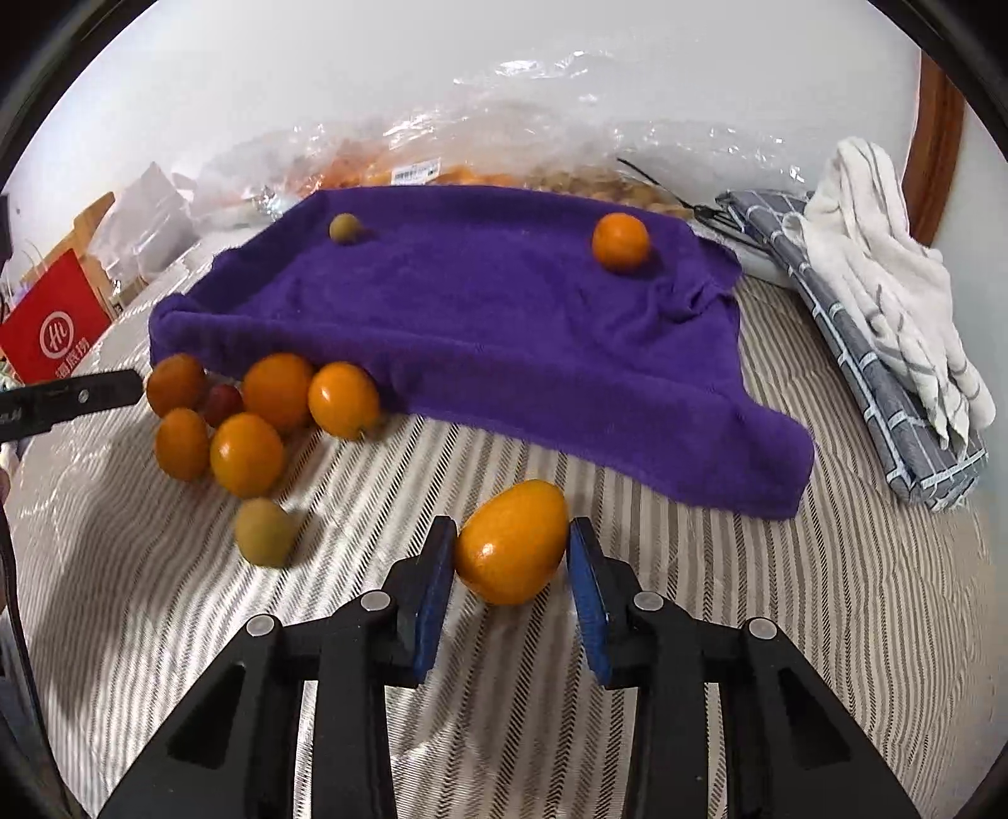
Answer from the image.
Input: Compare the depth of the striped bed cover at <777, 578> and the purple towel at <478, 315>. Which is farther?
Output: The purple towel.
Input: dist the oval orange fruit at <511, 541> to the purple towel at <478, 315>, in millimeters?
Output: 145 mm.
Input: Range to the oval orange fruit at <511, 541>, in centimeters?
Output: 10.1 cm.
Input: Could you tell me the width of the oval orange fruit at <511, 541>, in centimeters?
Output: 3.9 cm.
